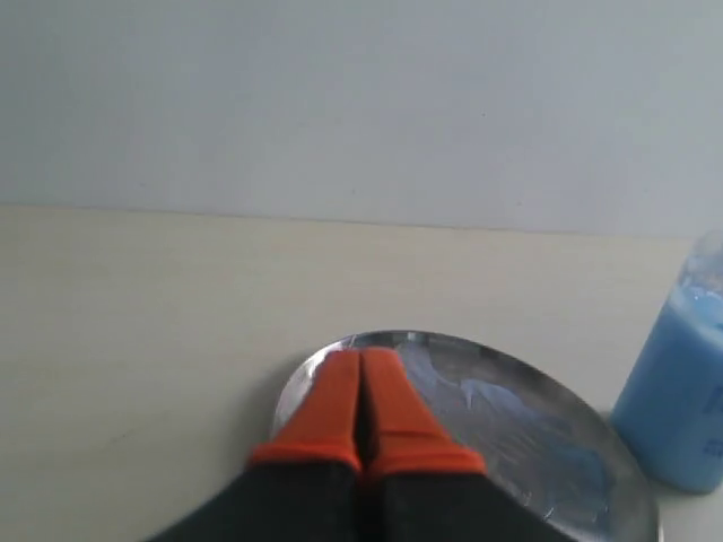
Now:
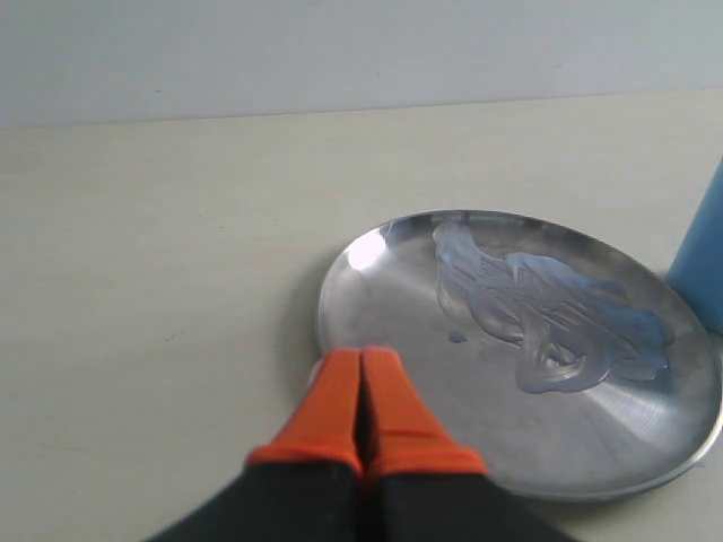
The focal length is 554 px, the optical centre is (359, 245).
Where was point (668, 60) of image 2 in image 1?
[615, 211]
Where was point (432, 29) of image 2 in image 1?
[406, 161]
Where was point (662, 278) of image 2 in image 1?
[605, 419]
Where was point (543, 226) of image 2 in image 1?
[499, 356]
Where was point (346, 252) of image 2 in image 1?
[307, 363]
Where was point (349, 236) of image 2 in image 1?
[311, 347]
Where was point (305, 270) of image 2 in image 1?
[264, 378]
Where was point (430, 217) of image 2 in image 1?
[392, 335]
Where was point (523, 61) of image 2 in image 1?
[486, 197]
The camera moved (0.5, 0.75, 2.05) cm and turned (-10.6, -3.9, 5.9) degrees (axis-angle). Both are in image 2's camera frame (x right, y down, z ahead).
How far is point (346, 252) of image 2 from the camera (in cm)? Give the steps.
Same point in image 1: (307, 363)
Lens distortion: small
With the camera's turn undone = (307, 363) rotated by (10.6, 3.9, -5.9) degrees = (353, 261)
Parallax in y = 261 - 252 = 9 px, too small to triangulate
Depth by eye ≈ 41.8 cm
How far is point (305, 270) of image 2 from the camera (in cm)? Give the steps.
Same point in image 1: (264, 378)
Lens distortion: small
With the camera's turn undone = (264, 378) rotated by (10.6, 3.9, -5.9) degrees = (313, 279)
Parallax in y = 279 - 270 = 9 px, too small to triangulate
Depth by eye ≈ 42.1 cm
